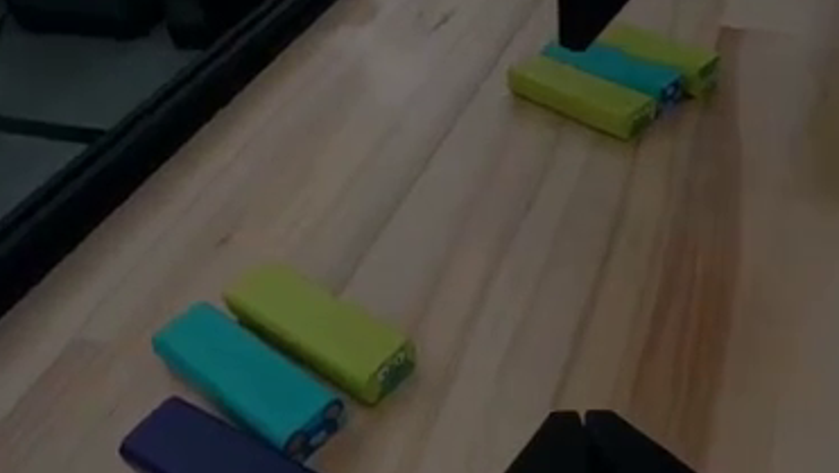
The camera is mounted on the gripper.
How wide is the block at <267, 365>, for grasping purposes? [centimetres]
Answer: 2.6
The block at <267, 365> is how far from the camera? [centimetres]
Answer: 24.3
